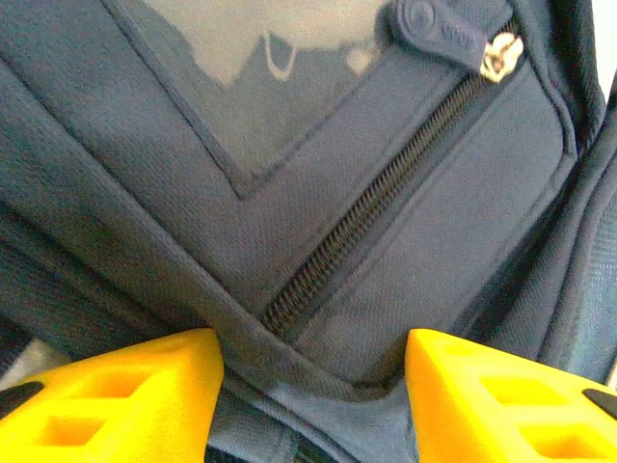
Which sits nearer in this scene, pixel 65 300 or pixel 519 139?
pixel 65 300

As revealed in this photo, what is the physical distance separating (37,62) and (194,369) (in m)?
0.060

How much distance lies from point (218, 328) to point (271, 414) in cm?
2.6

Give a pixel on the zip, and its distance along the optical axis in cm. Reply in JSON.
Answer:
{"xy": [386, 192], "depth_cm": 9.3}

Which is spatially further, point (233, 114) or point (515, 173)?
point (515, 173)

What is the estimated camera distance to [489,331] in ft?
0.363

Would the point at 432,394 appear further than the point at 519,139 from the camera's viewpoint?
No

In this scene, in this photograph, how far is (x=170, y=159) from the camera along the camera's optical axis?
0.071 m

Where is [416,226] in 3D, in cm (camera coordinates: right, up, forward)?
(2.8, 0.1, 9.6)

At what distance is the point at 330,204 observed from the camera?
86mm

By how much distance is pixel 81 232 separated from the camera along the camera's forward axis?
2.66 inches

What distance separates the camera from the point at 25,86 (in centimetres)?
6.1

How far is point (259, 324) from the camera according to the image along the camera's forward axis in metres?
0.080

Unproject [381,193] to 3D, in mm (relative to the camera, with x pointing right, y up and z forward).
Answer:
(18, 9, 92)

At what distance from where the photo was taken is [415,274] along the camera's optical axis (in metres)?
0.095

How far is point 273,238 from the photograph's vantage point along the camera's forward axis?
0.081 m

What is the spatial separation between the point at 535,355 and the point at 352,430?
0.058m
